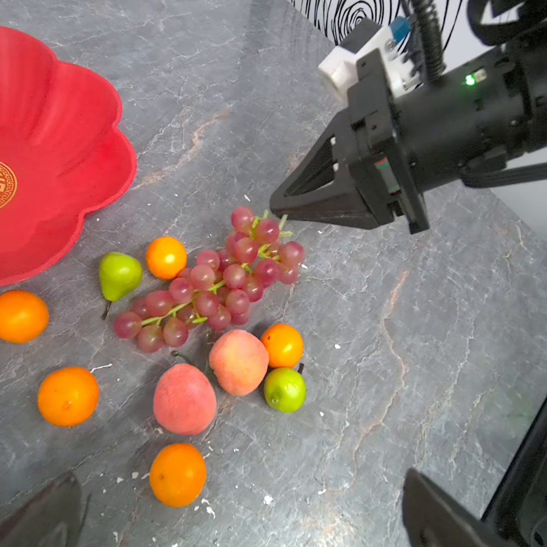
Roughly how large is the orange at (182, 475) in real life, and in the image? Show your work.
Actual size ≈ 3.3 cm
Opposite edges: (149, 475), (206, 475)
Size in the image = 206 − 149 = 57 px
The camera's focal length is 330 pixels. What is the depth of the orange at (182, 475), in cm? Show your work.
Depth = focal length × actual size / size in the image = 330 × 3.3 / 57 = 19.1 cm
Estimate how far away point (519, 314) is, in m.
0.363
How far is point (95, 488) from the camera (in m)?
0.201
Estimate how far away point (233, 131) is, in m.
0.382
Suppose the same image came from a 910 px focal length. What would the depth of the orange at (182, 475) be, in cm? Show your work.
Depth = focal length × actual size / size in the image = 910 × 3.3 / 57 = 52.7 cm
